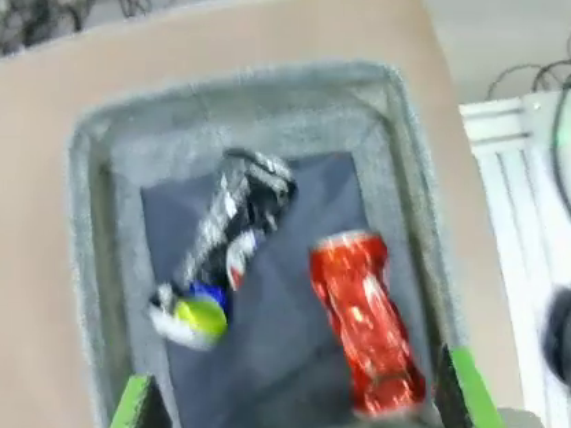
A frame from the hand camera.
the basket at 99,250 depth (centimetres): 30.5
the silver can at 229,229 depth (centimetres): 31.5
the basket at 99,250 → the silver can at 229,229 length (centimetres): 8.6
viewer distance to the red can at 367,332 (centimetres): 31.1
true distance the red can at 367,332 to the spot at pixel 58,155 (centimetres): 28.3
